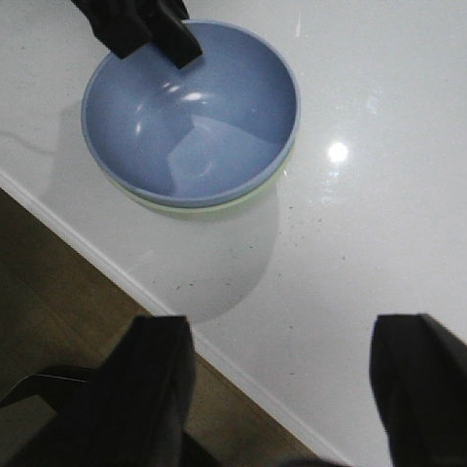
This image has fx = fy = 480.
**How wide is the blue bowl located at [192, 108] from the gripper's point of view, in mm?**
132mm.

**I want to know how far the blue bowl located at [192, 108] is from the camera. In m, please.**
0.359m.

